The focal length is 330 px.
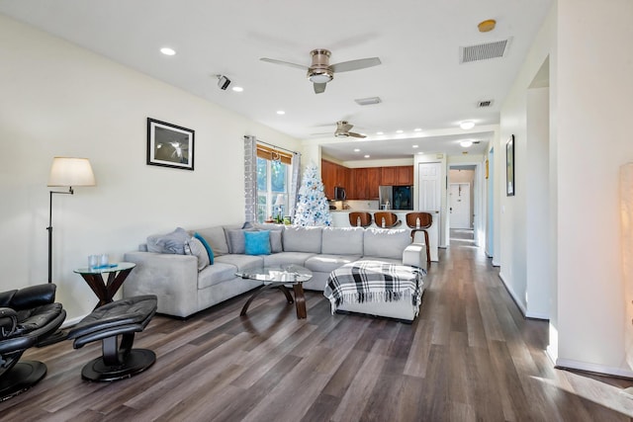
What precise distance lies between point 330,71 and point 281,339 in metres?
2.57

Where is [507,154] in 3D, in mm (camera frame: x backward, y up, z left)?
(-4438, 768, -2608)

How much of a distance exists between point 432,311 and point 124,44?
13.9 feet

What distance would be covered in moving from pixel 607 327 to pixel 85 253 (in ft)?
14.9

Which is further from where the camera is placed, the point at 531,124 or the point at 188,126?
the point at 188,126

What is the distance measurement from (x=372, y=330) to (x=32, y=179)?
339 cm

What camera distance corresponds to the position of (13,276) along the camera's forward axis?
2.78 m

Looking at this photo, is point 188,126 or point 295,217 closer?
point 188,126

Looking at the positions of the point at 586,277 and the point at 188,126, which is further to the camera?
the point at 188,126

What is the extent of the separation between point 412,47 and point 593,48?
144cm

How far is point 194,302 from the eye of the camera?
3.42 m

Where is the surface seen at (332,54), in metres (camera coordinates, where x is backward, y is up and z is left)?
(-3.36, 1.61, -0.17)

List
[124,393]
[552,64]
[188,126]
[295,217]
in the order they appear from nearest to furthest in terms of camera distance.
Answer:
[124,393], [552,64], [188,126], [295,217]

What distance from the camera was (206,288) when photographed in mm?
3557

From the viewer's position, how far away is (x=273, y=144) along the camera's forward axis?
22.1 ft

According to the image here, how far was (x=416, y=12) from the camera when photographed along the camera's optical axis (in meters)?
2.62

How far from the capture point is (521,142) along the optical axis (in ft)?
11.8

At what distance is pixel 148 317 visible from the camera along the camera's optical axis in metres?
2.43

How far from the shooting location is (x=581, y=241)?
2.33 m

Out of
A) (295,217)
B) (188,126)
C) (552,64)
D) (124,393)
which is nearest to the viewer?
(124,393)

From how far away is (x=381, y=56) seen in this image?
11.2 feet

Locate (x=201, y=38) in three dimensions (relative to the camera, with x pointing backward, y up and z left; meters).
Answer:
(-3.04, 1.62, 1.08)

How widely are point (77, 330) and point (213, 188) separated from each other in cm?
317
